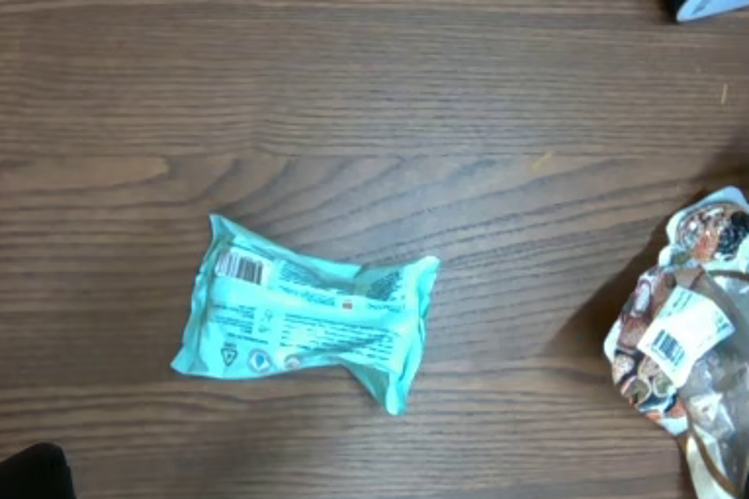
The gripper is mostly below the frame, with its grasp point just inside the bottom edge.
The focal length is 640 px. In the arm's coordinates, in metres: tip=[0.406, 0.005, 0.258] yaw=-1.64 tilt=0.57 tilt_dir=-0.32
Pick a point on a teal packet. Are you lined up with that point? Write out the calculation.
Teal packet: at (292, 312)
Spot straight below the gripper: (322, 365)
Gap right in the image ≈ -0.016 m
Gap up in the image ≈ 0.028 m
Image right, in the arm's axes = (cos(yaw), sin(yaw)) = (cos(-1.64), sin(-1.64)) = (-0.069, -0.998)
Image up, in the arm's axes = (-sin(yaw), cos(yaw)) = (0.998, -0.069)
Move = gap right × image right + gap up × image up = -0.016 × (-0.069, -0.998) + 0.028 × (0.998, -0.069) = (0.029, 0.014) m
New position = tip + move = (0.406, 0.005) + (0.029, 0.014) = (0.435, 0.019) m
Distance to move = √(0.029² + 0.014²) = 0.032 m
Lined up (within 0.02 m)? 0.032 ≥ 0.02, so no
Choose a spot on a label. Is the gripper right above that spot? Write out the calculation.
Label: at (693, 325)
Spot straight below the gripper: (322, 365)
Gap right in the image ≈ 0.202 m
Gap up in the image ≈ 0.023 m
Image right, in the arm's axes = (cos(yaw), sin(yaw)) = (cos(-1.64), sin(-1.64)) = (-0.069, -0.998)
Image up, in the arm's axes = (-sin(yaw), cos(yaw)) = (0.998, -0.069)
Move = gap right × image right + gap up × image up = 0.202 × (-0.069, -0.998) + 0.023 × (0.998, -0.069) = (0.009, -0.203) m
New position = tip + move = (0.406, 0.005) + (0.009, -0.203) = (0.415, -0.198) m
Distance to move = √(0.009² + (-0.203)²) = 0.203 m
Lined up (within 0.02 m)? 0.203 ≥ 0.02, so no
